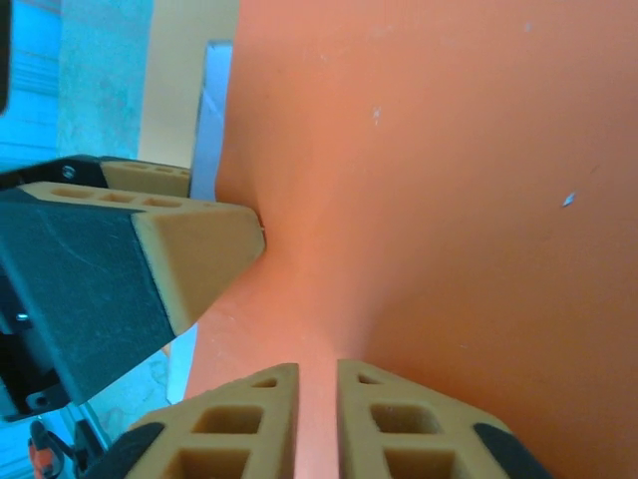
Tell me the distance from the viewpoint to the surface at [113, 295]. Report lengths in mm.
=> 97
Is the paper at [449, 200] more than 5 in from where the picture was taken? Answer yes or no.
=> no
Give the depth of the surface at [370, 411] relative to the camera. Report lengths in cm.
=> 6.9
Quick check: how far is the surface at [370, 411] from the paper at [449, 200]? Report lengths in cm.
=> 4.4
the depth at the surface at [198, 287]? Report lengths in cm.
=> 10.5
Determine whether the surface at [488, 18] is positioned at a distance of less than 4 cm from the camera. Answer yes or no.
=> no
